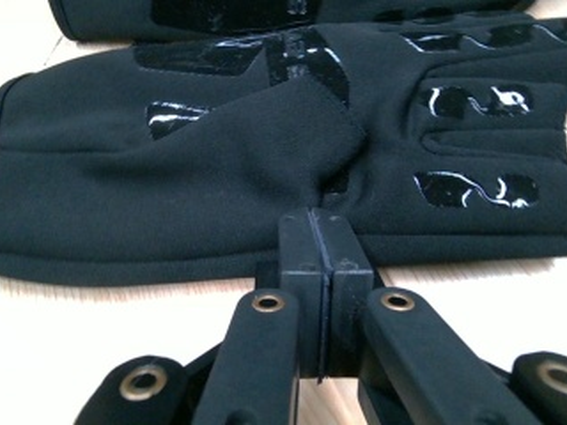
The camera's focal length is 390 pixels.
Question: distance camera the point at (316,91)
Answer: About 124 millimetres from the camera.

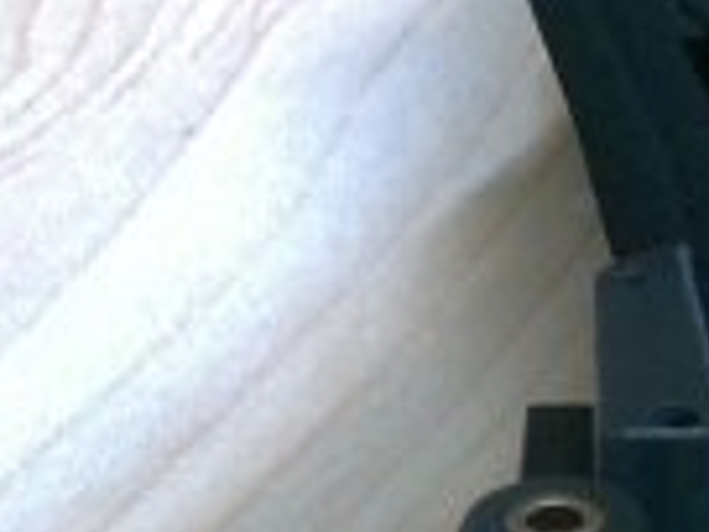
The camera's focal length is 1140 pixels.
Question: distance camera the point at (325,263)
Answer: About 153 millimetres from the camera.

